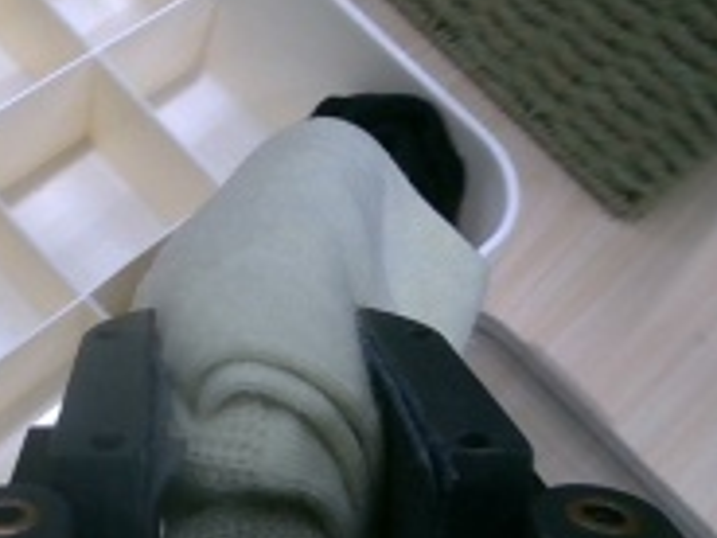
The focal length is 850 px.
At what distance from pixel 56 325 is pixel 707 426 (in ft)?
0.81

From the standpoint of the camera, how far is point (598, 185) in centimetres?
36.9

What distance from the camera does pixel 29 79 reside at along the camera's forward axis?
301 millimetres

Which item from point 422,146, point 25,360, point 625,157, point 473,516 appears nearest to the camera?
point 473,516

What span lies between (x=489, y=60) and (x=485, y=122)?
25 millimetres

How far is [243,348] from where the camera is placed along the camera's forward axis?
0.09 metres

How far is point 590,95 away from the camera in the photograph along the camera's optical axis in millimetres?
349

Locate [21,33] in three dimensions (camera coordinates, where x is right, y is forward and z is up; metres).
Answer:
(-0.118, 0.285, 0.084)

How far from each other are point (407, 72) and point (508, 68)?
110 millimetres

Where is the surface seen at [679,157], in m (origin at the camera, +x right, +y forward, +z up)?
(0.113, 0.342, 0.039)

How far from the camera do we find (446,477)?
0.07 metres

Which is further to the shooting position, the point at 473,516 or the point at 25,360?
the point at 25,360

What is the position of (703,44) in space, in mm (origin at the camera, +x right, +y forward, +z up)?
(110, 313, 73)

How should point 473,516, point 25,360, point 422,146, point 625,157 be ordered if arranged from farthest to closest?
point 625,157, point 422,146, point 25,360, point 473,516

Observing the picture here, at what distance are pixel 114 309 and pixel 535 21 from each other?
200 millimetres

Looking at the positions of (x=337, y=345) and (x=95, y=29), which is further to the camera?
(x=95, y=29)

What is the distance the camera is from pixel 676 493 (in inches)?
12.94

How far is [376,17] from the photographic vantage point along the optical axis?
37.7 cm

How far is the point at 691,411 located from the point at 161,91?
0.766ft

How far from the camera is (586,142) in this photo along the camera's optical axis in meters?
0.36

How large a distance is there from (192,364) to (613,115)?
28.8 centimetres

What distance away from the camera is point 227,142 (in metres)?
0.32

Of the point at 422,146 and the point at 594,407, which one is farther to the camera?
the point at 594,407
